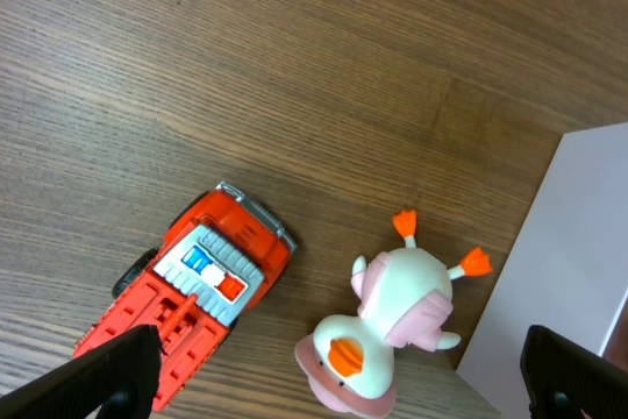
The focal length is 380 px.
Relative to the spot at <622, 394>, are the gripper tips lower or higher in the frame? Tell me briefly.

The gripper tips are higher in the frame.

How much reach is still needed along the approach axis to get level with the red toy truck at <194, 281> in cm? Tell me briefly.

About 5.8 cm, forward only.

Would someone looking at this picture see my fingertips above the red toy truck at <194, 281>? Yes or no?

No.

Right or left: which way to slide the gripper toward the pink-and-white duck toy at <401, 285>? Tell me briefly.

Right.

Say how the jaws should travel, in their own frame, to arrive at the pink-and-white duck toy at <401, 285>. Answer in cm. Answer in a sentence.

It's 3.3 cm right, 5.7 cm down and 9.8 cm forward in the gripper's frame.

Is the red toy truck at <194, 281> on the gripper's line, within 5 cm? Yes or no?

No

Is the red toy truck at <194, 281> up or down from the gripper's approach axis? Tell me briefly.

Move the gripper down.

